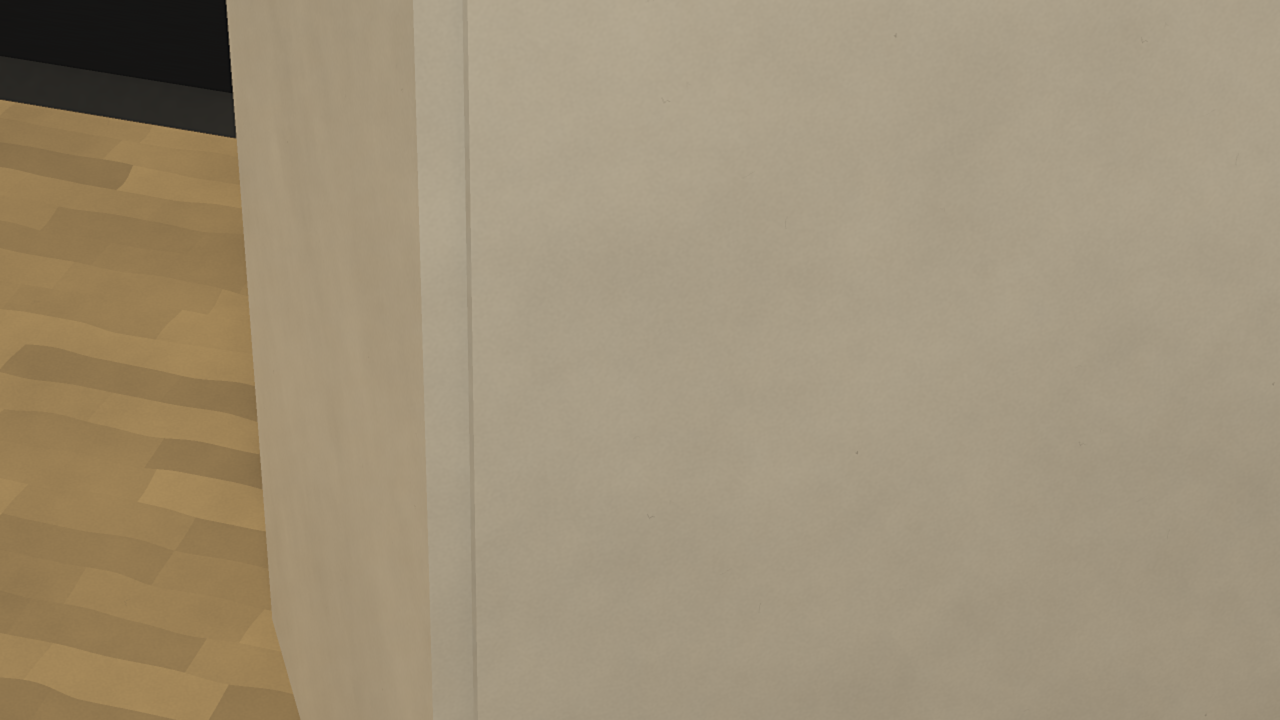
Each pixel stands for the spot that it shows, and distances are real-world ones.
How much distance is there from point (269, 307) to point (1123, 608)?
241mm

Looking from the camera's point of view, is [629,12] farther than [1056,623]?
No

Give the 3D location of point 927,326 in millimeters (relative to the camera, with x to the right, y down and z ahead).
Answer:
(53, -6, 470)

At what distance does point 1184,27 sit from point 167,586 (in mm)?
423

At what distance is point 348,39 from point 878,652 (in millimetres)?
162

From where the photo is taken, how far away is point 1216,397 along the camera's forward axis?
50.2 cm

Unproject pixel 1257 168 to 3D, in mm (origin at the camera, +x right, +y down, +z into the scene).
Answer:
(115, -36, 472)

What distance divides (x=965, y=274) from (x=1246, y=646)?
13.2 cm

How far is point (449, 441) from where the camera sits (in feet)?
1.498

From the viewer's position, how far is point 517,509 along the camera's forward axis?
465 millimetres

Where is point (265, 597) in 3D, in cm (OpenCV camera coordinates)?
(-11.3, 7.2, 77.0)

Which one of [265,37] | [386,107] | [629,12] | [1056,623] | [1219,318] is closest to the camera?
[629,12]

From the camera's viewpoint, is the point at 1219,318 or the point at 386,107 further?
the point at 1219,318

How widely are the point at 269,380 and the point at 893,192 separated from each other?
270 mm

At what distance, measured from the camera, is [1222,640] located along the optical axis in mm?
543

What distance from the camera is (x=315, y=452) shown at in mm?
606

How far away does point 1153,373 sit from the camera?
493 millimetres

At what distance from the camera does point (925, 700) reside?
526mm

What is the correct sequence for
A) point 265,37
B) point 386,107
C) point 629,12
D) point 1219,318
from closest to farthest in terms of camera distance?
point 629,12 < point 386,107 < point 1219,318 < point 265,37

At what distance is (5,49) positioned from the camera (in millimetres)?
2916

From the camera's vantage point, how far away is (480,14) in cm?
40.6
